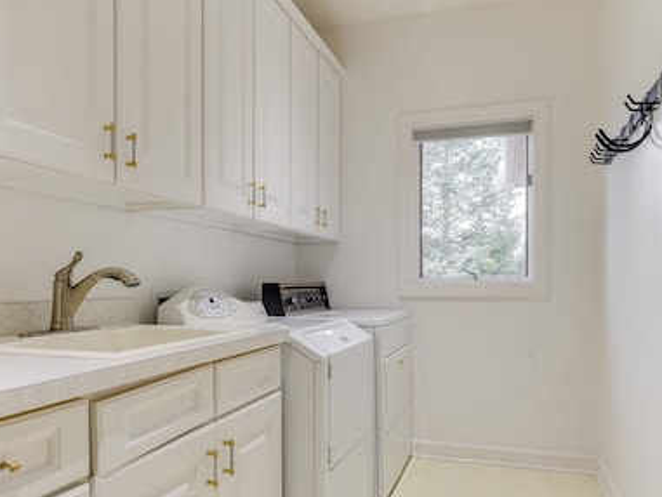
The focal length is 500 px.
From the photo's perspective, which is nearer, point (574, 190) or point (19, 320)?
point (19, 320)

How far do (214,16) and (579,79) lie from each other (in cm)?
205

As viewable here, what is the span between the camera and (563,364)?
2770 mm

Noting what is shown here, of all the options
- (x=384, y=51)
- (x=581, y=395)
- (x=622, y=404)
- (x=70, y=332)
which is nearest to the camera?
(x=70, y=332)

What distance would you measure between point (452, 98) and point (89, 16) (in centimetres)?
222

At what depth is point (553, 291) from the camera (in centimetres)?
280

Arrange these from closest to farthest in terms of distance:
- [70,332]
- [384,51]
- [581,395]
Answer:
[70,332] → [581,395] → [384,51]

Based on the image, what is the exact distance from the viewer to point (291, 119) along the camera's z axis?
2.51m

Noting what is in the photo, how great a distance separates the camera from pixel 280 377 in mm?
1668

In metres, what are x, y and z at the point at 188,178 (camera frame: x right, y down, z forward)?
(-0.46, -0.23, 1.69)

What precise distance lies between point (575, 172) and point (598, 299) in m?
0.71

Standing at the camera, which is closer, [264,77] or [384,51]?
[264,77]

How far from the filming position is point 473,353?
9.62 feet

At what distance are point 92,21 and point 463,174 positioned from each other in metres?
2.29

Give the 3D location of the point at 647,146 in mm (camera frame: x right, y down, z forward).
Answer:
(1154, -366, 1830)

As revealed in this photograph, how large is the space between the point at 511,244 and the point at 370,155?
1.02m

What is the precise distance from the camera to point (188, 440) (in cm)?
117

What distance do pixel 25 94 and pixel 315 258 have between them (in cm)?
223

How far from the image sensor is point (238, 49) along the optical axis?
6.66 ft

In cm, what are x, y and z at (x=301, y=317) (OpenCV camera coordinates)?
(-15, 36, 257)

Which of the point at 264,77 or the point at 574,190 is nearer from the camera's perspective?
the point at 264,77

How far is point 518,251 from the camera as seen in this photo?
2.98 meters

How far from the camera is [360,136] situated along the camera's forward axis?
324 cm
